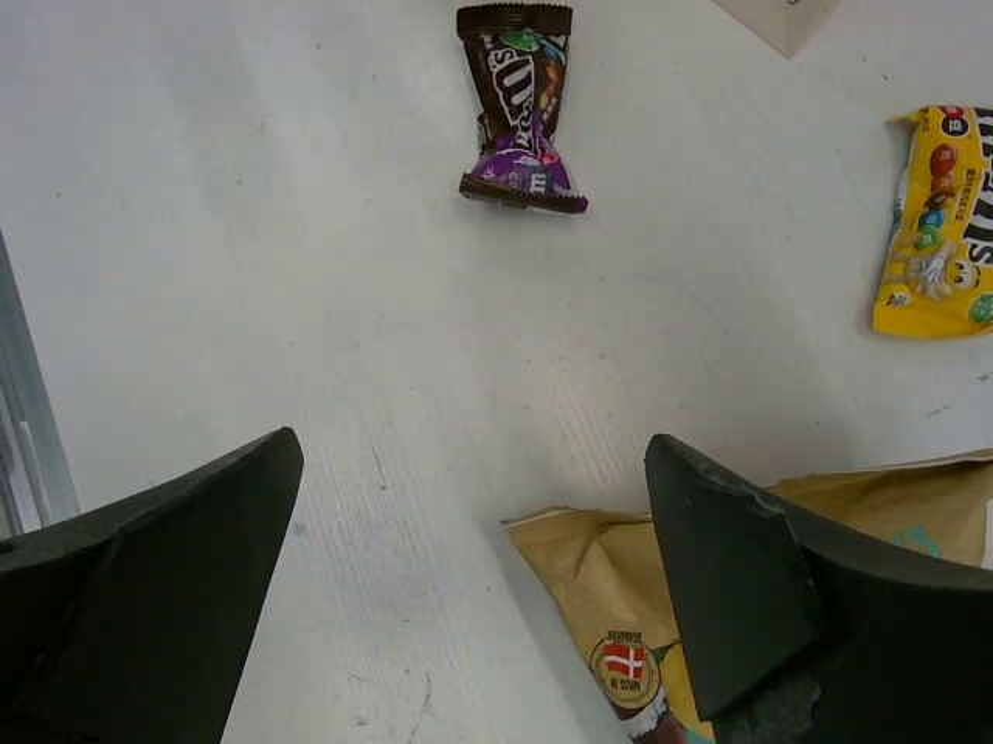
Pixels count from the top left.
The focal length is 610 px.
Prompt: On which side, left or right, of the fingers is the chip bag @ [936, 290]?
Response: right

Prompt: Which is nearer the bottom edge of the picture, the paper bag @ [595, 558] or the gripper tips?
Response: the paper bag @ [595, 558]

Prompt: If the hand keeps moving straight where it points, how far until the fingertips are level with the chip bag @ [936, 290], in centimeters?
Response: 14.0cm

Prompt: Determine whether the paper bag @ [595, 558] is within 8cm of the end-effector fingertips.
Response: no

